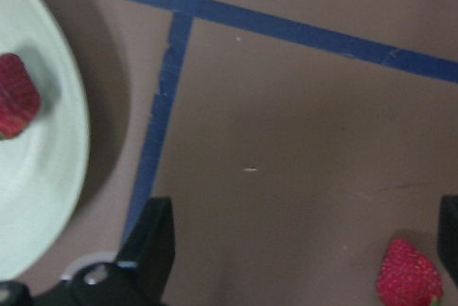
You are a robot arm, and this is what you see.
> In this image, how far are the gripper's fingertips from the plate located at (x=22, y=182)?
14.7 centimeters.
